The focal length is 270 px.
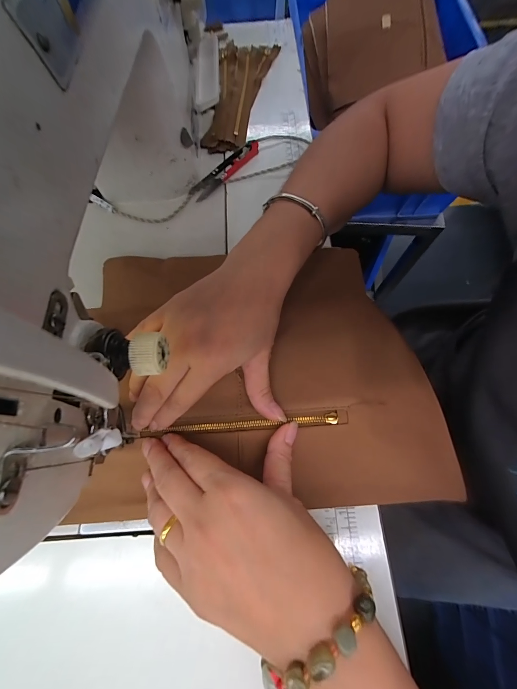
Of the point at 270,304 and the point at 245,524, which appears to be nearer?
the point at 245,524

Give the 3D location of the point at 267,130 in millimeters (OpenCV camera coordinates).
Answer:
(12, -304, 390)

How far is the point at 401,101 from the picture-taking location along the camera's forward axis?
0.249m

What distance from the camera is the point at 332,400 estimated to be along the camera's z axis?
0.235m

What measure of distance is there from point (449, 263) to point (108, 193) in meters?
1.145

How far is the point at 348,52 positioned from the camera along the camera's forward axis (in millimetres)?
499

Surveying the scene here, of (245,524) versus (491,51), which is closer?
(245,524)

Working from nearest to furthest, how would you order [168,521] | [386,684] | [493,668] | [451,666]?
[386,684]
[168,521]
[493,668]
[451,666]

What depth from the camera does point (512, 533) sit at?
0.215 meters

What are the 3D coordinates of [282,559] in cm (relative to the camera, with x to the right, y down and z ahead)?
(1.3, 11.4, 14.6)

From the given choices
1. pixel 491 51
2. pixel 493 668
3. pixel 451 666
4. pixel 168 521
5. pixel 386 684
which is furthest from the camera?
pixel 451 666

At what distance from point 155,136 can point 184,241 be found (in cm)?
9.3

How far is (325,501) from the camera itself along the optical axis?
212 mm

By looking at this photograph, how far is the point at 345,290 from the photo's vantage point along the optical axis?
26.9cm

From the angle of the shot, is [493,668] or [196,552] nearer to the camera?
[196,552]

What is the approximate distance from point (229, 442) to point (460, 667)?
3.174 ft

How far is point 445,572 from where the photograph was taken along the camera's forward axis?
11.15 inches

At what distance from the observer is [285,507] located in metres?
0.163

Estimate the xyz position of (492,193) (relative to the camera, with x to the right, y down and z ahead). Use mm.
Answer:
(193, -124, 226)

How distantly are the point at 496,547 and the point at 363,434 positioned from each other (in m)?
0.211

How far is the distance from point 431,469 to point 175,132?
1.221 ft

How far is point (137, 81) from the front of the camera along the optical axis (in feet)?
0.697

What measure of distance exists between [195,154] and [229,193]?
53 mm
